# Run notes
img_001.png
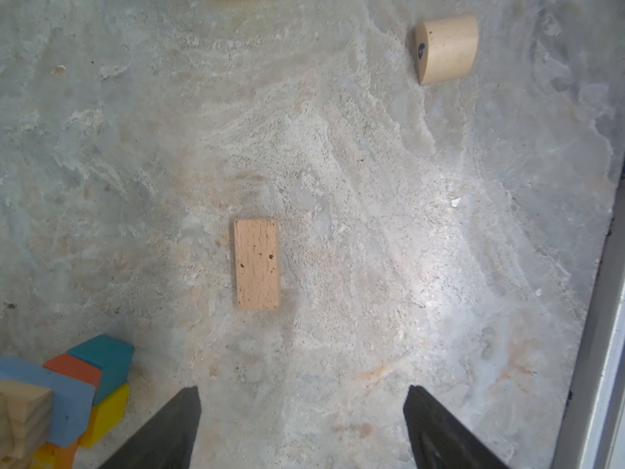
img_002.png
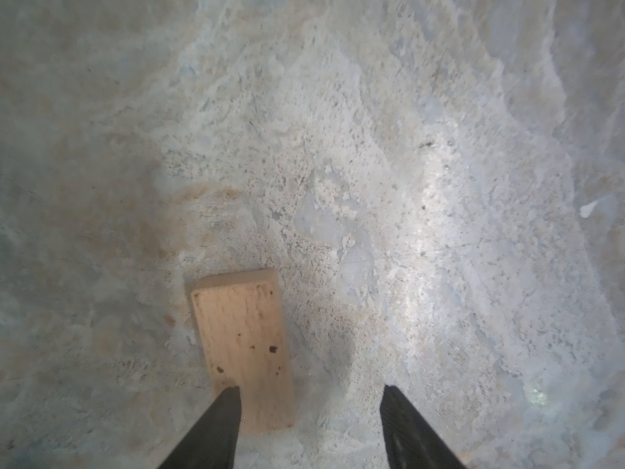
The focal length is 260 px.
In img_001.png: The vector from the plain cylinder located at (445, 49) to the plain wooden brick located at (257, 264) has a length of 175 mm.
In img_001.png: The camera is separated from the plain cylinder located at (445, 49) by 173 mm.
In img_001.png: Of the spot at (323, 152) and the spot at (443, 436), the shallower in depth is the spot at (443, 436).
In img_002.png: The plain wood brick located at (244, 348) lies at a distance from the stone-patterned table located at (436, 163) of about 96 mm.
